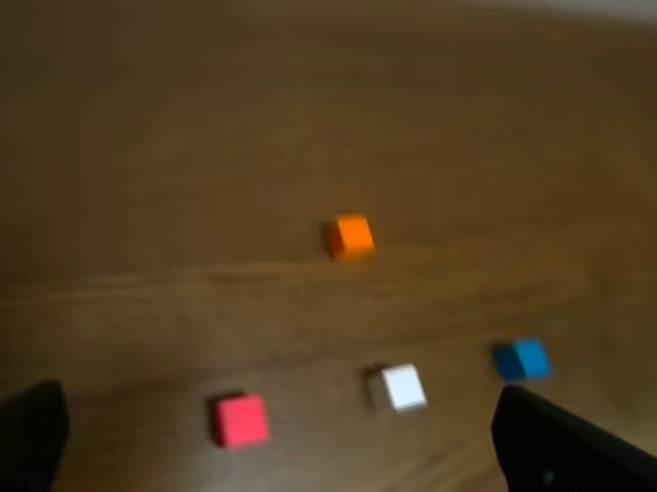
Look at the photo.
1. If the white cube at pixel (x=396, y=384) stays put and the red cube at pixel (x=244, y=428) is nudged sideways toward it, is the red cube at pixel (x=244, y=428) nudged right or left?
Right.
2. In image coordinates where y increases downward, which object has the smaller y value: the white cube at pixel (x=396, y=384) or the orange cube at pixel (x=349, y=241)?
The orange cube.
